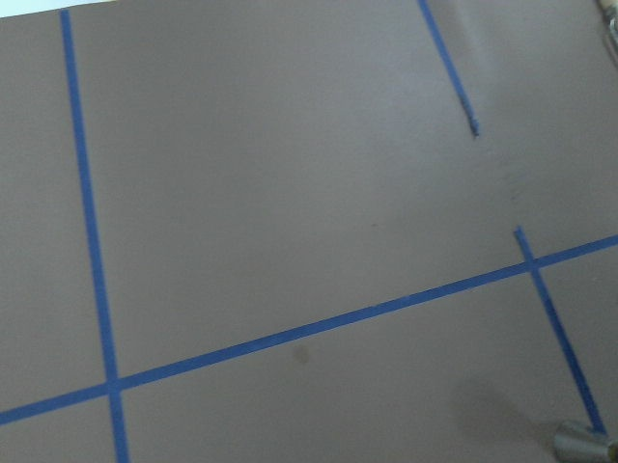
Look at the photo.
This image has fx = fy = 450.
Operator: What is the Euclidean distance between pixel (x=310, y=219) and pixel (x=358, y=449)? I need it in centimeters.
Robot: 20.8 cm
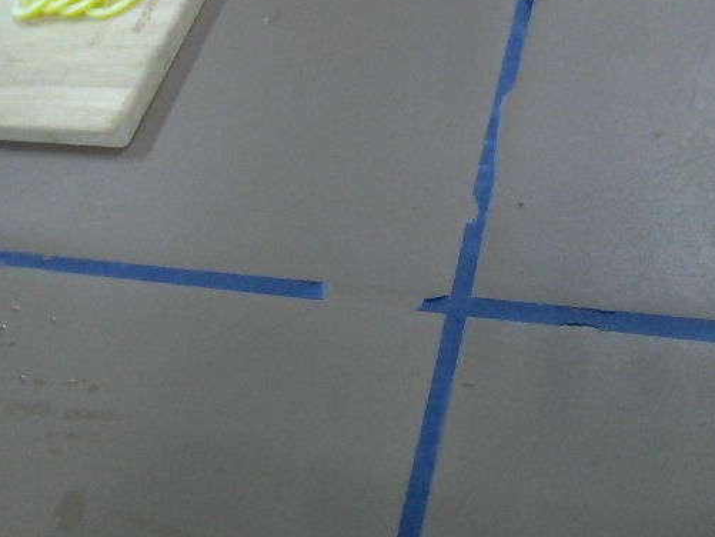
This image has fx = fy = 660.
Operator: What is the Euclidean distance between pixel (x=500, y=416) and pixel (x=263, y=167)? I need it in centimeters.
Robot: 20.3 cm
